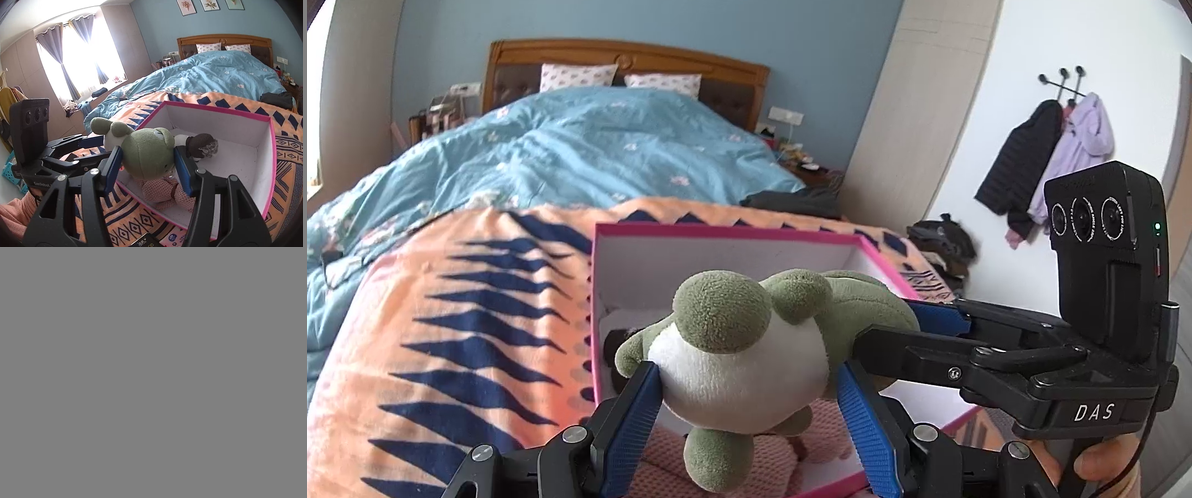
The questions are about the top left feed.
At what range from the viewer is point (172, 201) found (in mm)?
183

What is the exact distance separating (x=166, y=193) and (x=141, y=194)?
81 mm

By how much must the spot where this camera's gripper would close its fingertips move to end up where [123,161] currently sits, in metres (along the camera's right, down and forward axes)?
(-0.026, 0.007, -0.016)

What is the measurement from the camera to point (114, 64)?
2.318m

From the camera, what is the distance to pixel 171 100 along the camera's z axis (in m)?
0.544

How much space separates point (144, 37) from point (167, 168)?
3.023m

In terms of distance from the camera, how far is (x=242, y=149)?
22.0 cm

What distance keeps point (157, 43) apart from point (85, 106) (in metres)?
2.033

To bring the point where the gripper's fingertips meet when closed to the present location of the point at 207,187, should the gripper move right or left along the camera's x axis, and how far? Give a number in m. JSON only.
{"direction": "right", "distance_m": 0.037}

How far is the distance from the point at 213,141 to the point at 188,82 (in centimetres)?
74.8

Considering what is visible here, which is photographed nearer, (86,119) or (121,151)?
(121,151)

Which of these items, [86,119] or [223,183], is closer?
[223,183]

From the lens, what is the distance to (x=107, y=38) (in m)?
1.978

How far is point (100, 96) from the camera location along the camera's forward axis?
6.914ft

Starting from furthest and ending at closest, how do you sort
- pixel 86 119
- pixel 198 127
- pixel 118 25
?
pixel 118 25 → pixel 86 119 → pixel 198 127

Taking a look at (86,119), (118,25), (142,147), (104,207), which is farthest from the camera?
(118,25)

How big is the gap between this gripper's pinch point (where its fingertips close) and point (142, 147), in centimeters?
2.7

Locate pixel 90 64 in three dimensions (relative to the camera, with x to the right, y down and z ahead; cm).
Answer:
(-116.3, -113.4, 203.9)

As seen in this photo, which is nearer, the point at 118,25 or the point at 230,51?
the point at 230,51

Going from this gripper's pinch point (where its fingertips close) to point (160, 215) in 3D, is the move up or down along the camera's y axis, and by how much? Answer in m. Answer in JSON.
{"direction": "down", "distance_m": 0.088}

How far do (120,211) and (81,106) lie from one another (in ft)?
6.834

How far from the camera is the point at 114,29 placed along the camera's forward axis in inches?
73.76

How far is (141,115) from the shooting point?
0.514 m

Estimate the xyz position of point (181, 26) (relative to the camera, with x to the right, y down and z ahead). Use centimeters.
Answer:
(65.7, -176.4, 161.9)

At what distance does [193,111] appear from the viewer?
282 mm

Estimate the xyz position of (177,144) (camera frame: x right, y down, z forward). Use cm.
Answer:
(7.2, 5.8, 26.6)

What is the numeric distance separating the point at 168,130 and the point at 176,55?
2289mm
